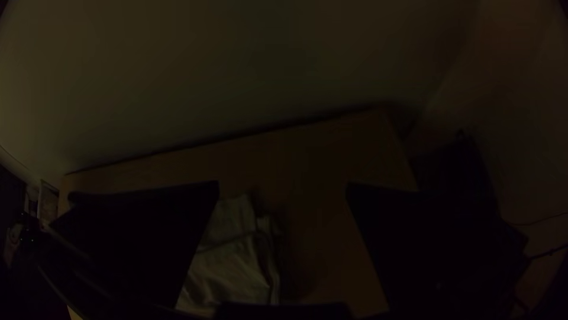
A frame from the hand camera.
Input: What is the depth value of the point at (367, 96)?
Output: about 477 millimeters
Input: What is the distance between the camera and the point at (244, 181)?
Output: about 395 millimeters
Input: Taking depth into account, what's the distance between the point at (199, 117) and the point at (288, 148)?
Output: about 206 millimeters
